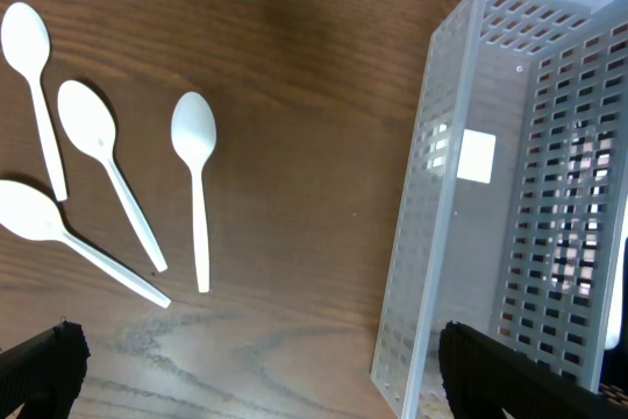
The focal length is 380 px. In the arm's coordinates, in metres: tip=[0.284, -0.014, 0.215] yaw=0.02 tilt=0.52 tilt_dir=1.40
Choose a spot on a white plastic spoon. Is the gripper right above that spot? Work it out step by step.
White plastic spoon: pixel (25, 35)
Spot straight below the gripper: (228, 264)
Offset right in the image ≈ -0.170 m
Offset up in the image ≈ 0.188 m
Image right, in the arm's axes = (cos(yaw), sin(yaw)) = (cos(0.02), sin(0.02)) = (1.000, 0.020)
Image up, in the arm's axes = (-sin(yaw), cos(yaw)) = (-0.020, 1.000)
Move = offset right * image right + offset up * image up = -0.170 * (1.000, 0.020) + 0.188 * (-0.020, 1.000) = (-0.174, 0.185) m
New position = tip + move = (0.284, -0.014) + (-0.174, 0.185) = (0.110, 0.171) m
Distance to move = sqrt((-0.174)^2 + 0.185^2) = 0.254 m
Lined up (within 0.02 m)? 0.254 >= 0.02, so no
